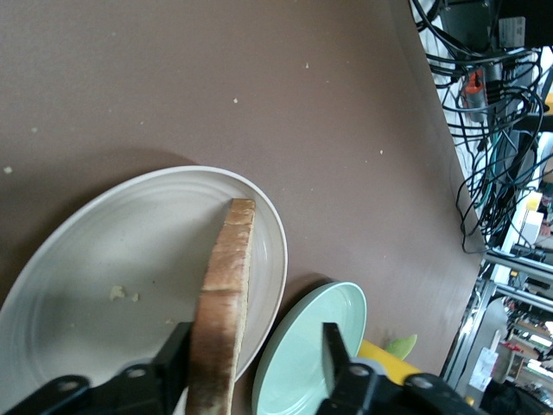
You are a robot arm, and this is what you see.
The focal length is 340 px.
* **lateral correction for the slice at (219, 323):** left
